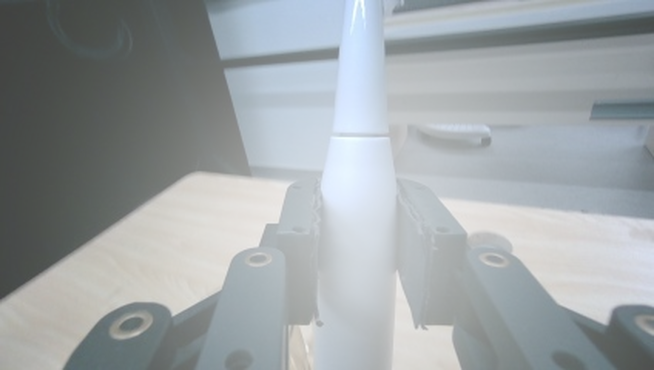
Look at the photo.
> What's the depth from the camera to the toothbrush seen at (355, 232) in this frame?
92 millimetres, roughly.
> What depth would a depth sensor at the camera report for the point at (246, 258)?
That's 72 millimetres.
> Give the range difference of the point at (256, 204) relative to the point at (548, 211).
Around 128 millimetres deeper.
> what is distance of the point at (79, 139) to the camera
1181 millimetres from the camera.
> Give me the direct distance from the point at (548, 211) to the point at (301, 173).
1373 millimetres or so.
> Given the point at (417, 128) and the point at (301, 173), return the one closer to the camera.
That's the point at (301, 173).
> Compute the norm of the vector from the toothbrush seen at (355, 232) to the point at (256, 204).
About 454 millimetres.
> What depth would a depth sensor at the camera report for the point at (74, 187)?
The depth is 1180 millimetres.
